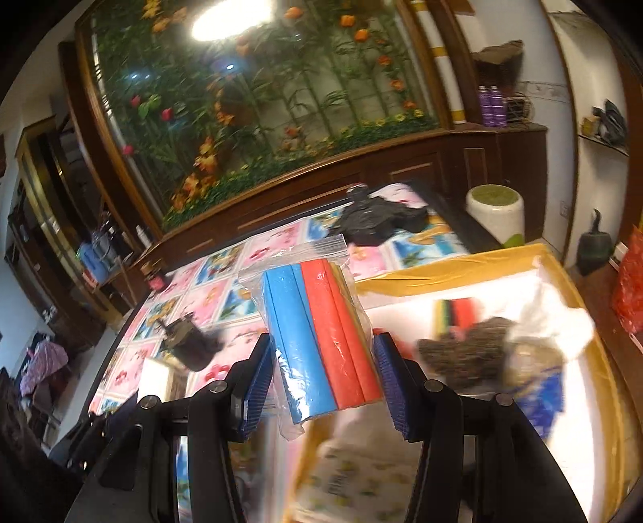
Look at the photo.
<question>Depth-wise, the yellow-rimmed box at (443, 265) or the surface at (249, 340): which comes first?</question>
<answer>The yellow-rimmed box at (443, 265).</answer>
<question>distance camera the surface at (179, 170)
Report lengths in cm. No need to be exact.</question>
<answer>114cm.</answer>
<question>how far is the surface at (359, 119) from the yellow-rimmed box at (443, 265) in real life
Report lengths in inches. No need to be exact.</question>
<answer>44in.</answer>
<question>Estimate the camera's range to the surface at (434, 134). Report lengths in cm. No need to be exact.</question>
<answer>97cm.</answer>
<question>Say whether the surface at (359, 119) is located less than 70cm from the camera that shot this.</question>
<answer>No.</answer>
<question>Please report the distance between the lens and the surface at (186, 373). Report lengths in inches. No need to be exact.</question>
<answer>12in.</answer>
